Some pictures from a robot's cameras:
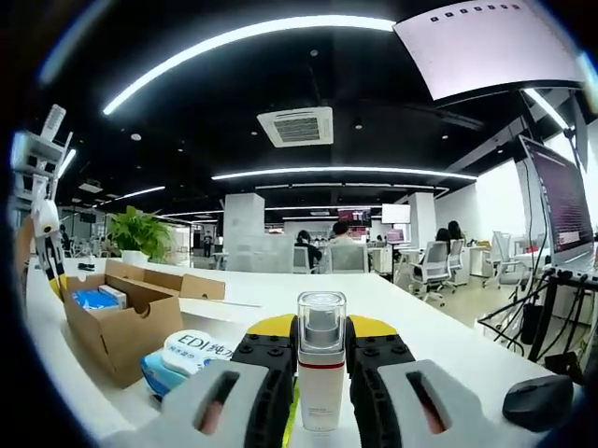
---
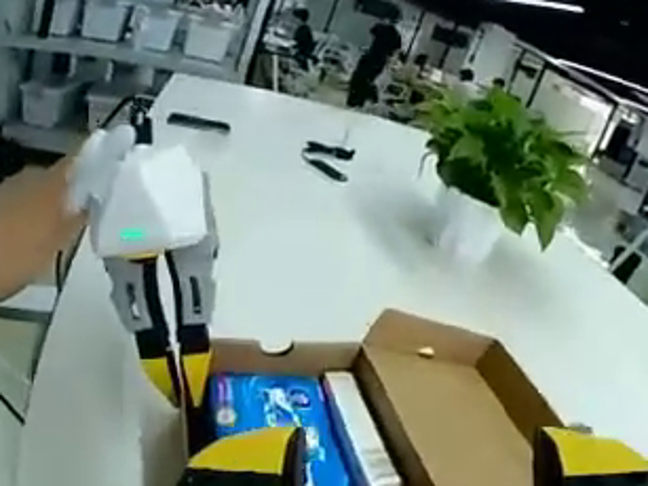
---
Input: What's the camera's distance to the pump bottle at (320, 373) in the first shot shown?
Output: Looks like 0.09 m.
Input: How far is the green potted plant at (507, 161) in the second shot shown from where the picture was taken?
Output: Its depth is about 0.70 m.
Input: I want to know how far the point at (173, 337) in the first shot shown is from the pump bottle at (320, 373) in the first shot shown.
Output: Roughly 0.16 m.
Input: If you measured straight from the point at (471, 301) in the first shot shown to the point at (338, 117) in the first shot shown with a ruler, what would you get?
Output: Straight line: 3.34 m.
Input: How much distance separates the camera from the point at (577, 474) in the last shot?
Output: Close to 0.07 m.
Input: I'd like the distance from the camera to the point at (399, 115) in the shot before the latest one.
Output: 2.30 m from the camera.
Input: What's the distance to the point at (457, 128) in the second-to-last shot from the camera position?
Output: The camera is 2.30 m from the point at (457, 128) in the second-to-last shot.
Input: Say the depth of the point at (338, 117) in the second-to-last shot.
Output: About 2.44 m.
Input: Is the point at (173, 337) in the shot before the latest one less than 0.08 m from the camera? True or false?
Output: False.
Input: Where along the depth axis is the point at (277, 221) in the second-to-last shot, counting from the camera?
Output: The camera is 4.77 m from the point at (277, 221) in the second-to-last shot.
